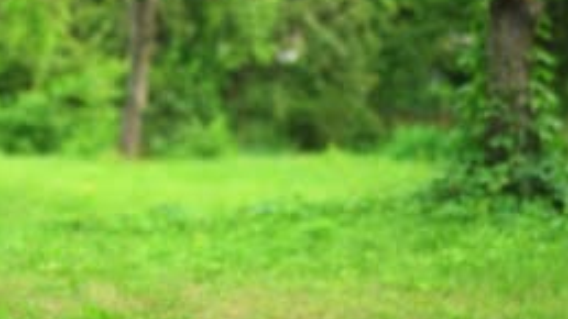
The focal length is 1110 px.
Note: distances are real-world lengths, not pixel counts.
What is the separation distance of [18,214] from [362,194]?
470 cm

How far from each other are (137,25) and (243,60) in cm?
470

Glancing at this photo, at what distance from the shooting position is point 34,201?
46.6 ft

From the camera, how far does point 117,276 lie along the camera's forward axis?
28.2 ft

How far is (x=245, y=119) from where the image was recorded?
3288cm

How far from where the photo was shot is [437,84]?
114 ft

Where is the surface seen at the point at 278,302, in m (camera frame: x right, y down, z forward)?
(-0.04, 0.99, 7.79)

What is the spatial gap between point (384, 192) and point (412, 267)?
5963 mm

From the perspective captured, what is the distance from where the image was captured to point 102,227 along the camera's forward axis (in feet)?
37.3

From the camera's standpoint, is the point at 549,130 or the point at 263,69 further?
the point at 263,69

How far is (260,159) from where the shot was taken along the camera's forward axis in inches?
1014

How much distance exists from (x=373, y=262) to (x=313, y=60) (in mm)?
22471

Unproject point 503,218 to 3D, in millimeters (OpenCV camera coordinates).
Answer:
(2117, 583, 11286)

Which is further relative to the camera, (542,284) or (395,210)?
(395,210)

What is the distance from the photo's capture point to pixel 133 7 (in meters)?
24.3

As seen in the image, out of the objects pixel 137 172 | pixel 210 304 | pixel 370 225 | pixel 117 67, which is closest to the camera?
pixel 210 304

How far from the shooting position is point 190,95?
99.2 ft

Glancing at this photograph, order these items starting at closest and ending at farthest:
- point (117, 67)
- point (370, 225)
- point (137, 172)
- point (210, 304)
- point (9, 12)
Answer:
point (210, 304)
point (370, 225)
point (137, 172)
point (9, 12)
point (117, 67)

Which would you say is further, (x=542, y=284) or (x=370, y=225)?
(x=370, y=225)

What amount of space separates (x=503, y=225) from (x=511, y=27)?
2.61m

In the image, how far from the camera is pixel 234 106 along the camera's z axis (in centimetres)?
3280

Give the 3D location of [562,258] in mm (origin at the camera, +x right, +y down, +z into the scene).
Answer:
(2199, 792, 9277)

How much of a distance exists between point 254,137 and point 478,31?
64.9ft
